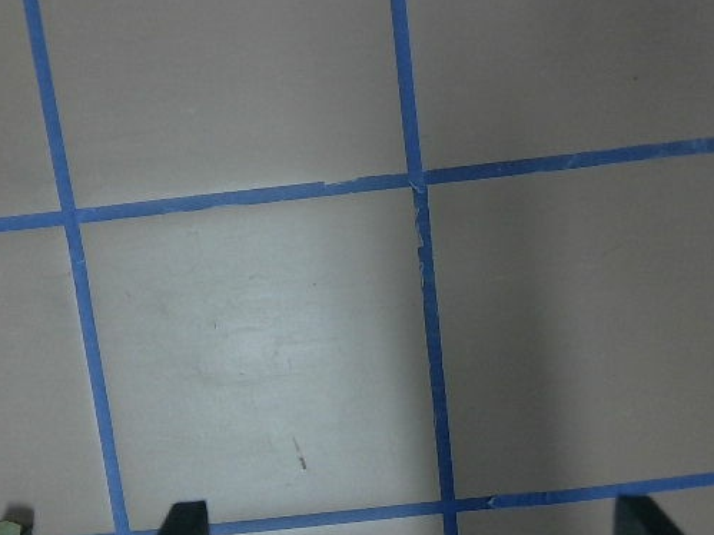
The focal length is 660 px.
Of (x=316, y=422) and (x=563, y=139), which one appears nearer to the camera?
(x=563, y=139)

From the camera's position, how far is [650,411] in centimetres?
47.4

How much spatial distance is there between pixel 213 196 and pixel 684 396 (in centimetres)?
36.1

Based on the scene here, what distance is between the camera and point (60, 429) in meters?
0.479

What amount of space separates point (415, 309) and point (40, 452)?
0.292m

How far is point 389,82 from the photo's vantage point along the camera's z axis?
1.448 feet

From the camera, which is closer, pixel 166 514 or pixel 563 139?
pixel 563 139

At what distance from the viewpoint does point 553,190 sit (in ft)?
1.480

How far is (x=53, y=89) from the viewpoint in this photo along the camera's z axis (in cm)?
44.4

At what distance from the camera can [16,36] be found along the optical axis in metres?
0.438

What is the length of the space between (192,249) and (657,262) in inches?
12.68

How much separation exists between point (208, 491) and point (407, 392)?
0.538 feet

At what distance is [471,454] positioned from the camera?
480 mm

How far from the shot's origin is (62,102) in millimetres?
445

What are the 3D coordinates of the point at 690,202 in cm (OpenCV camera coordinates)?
(22.8, -4.4, 45.1)

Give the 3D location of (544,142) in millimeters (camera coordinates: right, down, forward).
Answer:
(126, -84, 446)

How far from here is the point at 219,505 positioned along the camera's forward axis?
0.488m

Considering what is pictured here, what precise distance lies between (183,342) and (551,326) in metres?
0.260

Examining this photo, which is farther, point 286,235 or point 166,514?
point 166,514

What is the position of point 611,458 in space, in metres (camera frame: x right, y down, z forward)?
(0.185, 0.139, 0.479)

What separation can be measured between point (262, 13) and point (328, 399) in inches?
10.55
